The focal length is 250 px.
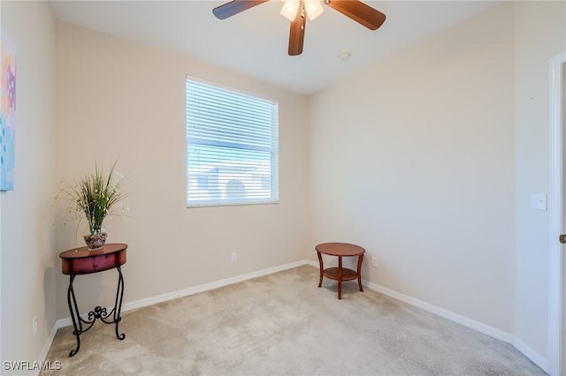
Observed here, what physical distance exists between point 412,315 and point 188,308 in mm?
2216

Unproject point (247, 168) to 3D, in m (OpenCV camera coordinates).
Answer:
(-0.50, -0.28, 3.41)

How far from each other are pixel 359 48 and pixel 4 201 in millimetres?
3076

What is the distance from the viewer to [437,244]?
242cm

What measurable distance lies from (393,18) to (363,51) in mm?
537

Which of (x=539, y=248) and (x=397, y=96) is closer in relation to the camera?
(x=539, y=248)

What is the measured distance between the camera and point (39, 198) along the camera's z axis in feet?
5.80

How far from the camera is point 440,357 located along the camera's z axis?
5.82 feet

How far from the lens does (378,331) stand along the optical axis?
210cm

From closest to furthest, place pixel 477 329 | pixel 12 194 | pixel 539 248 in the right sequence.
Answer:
pixel 12 194, pixel 539 248, pixel 477 329

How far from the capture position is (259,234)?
3475 mm

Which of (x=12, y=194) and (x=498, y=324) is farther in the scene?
(x=498, y=324)

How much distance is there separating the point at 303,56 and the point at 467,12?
1.50 meters

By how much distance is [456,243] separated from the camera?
228 centimetres

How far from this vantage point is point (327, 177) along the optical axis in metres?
3.65

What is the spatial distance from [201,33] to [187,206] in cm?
180

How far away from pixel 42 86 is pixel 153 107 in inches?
35.0

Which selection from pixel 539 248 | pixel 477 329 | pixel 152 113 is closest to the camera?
pixel 539 248

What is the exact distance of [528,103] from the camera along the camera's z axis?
1.80m

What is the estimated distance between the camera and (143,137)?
2.58m

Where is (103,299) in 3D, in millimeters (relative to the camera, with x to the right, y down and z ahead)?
(-1722, 1076, 2363)

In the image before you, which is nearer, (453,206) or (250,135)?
(453,206)

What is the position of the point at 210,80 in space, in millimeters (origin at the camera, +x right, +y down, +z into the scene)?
(-884, -1318, 3014)
